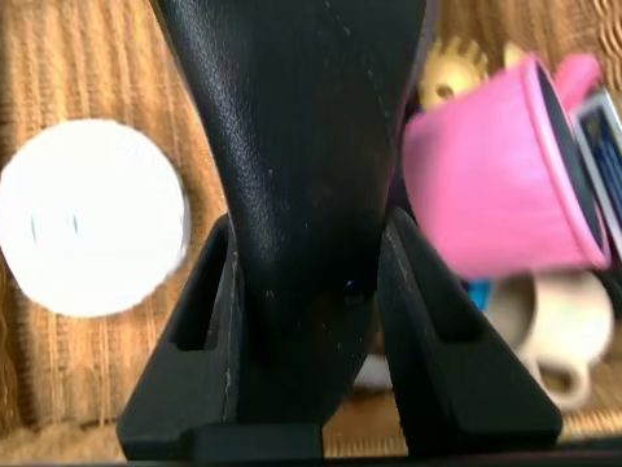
What's the depth of the white round lid at (90,217) in this frame (millimetres)?

about 221 mm

Is the surface at (113,340) set back farther from the camera than the surface at (364,53)? (Y/N)

Y

Compute the norm of the vector from the white round lid at (90,217) to the surface at (113,340). Report lengths in millimetres.

about 77 mm

What distance separates the surface at (371,91) from the camera (millimetres)?

about 91 mm

Check whether the distance from the camera to the surface at (578,73) is below 110 mm. (Y/N)

N

The surface at (279,90) — depth (millimetres)?

about 81 mm

